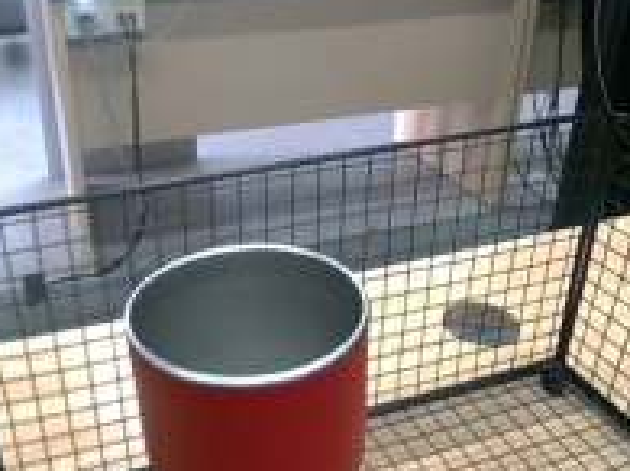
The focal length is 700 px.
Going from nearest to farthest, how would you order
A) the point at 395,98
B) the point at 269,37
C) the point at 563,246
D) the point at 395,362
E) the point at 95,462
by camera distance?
the point at 95,462 < the point at 395,362 < the point at 563,246 < the point at 269,37 < the point at 395,98

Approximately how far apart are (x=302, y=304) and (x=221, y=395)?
0.075 metres

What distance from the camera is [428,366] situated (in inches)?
17.41

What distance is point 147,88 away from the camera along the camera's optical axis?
1533 millimetres

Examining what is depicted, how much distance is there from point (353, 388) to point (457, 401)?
0.632 ft

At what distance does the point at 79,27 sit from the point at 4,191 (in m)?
0.855

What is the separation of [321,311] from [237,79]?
1416 mm

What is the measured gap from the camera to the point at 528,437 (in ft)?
1.302

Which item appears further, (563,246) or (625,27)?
(625,27)

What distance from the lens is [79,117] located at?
1512 millimetres

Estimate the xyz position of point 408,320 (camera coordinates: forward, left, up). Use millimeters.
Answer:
(481, -60, -57)

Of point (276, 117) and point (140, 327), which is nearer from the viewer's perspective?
point (140, 327)

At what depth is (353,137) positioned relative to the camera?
246.7 centimetres

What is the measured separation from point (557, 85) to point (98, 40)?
126.1 centimetres

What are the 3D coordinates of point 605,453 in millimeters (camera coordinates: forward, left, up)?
(388, -149, -113)

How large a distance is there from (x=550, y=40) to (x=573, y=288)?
165.3 centimetres

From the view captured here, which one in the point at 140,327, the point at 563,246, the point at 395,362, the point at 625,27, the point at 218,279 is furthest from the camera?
the point at 625,27

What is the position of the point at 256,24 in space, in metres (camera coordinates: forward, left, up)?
(1.584, 0.136, 0.486)

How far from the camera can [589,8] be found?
4.763 ft

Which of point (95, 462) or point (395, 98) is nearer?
point (95, 462)

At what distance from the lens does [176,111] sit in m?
1.589

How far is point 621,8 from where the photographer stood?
53.92 inches

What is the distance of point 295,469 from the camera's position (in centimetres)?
23.3
